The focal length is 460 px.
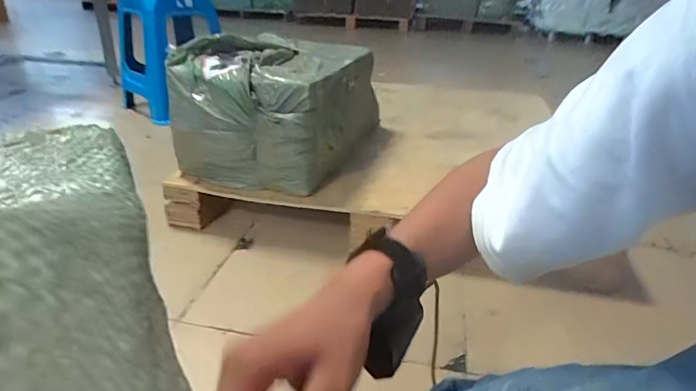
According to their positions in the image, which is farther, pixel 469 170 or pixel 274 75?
pixel 274 75

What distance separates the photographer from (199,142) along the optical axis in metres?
0.998

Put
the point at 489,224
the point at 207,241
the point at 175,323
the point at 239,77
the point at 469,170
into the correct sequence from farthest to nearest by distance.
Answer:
the point at 207,241, the point at 239,77, the point at 175,323, the point at 469,170, the point at 489,224

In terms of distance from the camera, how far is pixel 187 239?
1103mm

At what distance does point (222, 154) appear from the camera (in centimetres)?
100.3

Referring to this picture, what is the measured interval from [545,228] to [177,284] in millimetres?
1001

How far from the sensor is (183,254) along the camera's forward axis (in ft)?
3.642

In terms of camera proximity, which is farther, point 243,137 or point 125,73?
point 125,73

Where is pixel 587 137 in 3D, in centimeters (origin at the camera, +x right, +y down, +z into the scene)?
(12.9, -3.2, 25.1)

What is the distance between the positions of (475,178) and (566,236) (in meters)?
0.121

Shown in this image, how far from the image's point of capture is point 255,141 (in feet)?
3.217

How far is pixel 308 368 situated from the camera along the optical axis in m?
0.256

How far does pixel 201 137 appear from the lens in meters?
0.984

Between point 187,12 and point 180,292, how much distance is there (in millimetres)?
1195

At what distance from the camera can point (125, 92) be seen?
75.06 inches

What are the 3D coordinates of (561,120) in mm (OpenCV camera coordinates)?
(132, -47, 289)

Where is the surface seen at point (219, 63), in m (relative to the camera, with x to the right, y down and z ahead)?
(-0.284, -0.292, 1.028)

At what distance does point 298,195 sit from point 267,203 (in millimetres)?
73

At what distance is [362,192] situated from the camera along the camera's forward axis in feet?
3.397

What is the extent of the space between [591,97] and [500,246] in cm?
12.0

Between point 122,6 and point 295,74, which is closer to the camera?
point 295,74

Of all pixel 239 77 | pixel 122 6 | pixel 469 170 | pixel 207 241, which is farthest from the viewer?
pixel 122 6

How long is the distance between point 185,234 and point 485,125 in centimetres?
96.9
